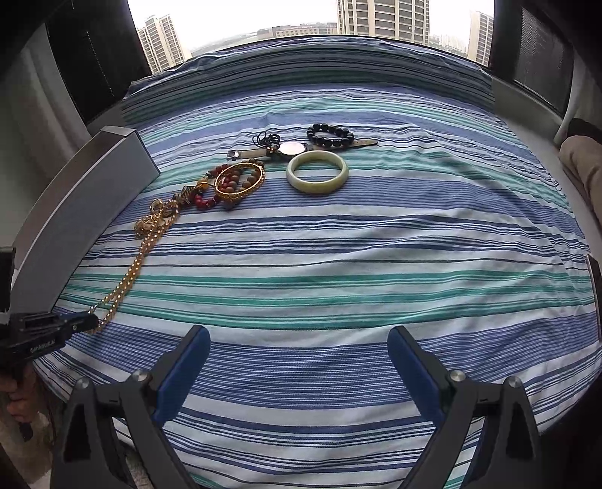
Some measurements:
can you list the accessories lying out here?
there's a watch, a pale green bangle, a black beaded bracelet, some other beaded bracelets, a gold-colored bangle and a gold-colored string of beads.
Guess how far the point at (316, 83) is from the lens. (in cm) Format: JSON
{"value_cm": 46.7}
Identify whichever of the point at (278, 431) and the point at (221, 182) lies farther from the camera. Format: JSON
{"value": "point at (221, 182)"}
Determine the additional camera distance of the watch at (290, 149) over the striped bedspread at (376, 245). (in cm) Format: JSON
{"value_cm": 8.2}
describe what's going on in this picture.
a bunch of jewelry is spread out on a cloth-covered surface, next to a pale box on the left where another gripper is by the end of a gold-colored bead string. two gripper fingers with blue pads show at the bottom, and part of a person can be seen at the right edge. tall buildings are visible through a window at the back.
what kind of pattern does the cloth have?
it has stripes in blue, green, dark navy and white running across it.
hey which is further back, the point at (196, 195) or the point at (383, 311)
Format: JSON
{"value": "point at (196, 195)"}
